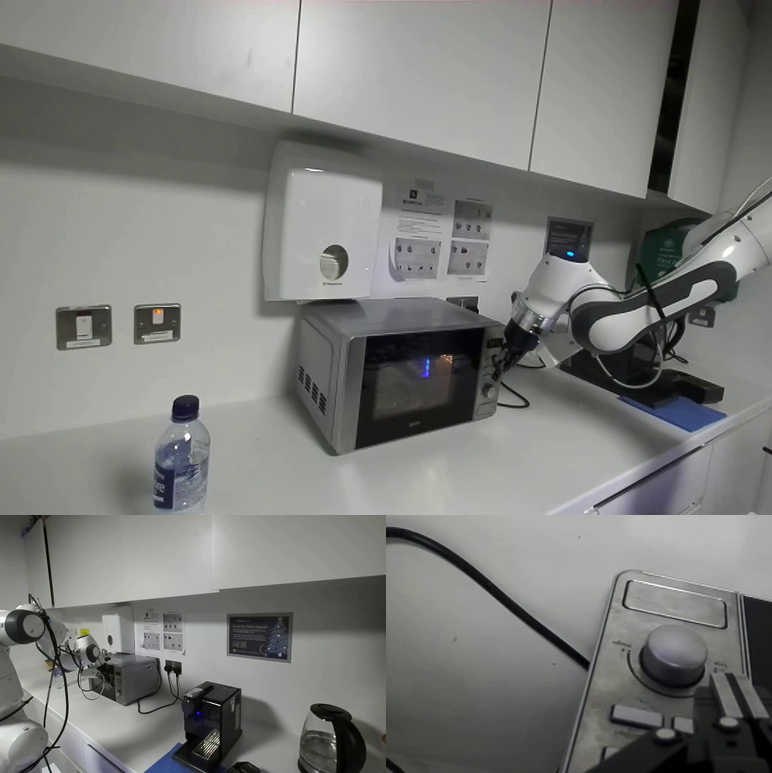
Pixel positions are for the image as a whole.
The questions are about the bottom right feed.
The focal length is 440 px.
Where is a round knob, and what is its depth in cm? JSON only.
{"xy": [676, 655], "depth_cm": 20.8}
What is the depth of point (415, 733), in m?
0.452
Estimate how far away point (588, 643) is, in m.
0.340
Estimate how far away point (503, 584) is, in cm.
30.9
